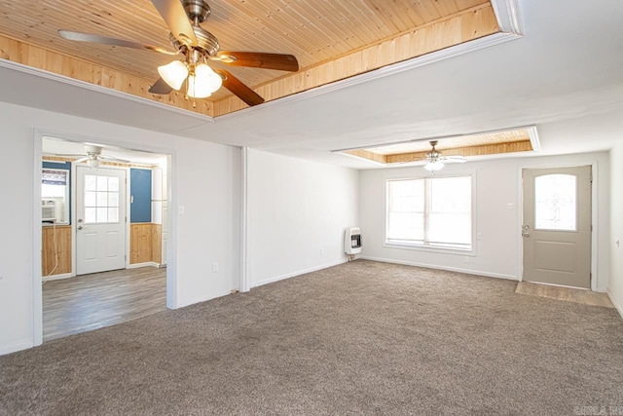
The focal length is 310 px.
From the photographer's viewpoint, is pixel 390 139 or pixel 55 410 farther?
pixel 390 139

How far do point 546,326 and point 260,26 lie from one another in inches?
165

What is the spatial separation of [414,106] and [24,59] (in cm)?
303

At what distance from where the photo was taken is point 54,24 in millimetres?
1995

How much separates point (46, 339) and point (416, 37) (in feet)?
14.2

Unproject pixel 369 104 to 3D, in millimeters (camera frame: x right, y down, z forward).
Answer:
(520, -926, 2785)

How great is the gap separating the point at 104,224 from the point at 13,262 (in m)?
3.58

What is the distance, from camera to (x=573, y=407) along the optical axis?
6.94 feet

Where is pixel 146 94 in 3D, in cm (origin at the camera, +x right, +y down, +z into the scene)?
(-151, -103, 284)

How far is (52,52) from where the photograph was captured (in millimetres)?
2311

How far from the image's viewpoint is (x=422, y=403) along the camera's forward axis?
216cm

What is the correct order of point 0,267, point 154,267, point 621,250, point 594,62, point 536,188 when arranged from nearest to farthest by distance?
point 594,62, point 0,267, point 621,250, point 536,188, point 154,267

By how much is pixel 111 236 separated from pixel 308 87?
18.7ft

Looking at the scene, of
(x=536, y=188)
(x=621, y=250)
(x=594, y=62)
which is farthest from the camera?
(x=536, y=188)

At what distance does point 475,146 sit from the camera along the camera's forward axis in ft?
18.6

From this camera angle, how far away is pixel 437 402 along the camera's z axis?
217 centimetres

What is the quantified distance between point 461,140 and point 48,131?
18.1 ft

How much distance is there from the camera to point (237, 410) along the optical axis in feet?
6.82

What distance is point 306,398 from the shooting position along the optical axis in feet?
7.24

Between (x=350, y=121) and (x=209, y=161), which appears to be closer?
(x=350, y=121)

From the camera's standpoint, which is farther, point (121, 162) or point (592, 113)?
point (121, 162)

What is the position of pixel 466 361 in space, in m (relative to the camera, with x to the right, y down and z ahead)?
(1.36, 1.35, 2.73)

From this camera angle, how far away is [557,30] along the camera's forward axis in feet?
5.14
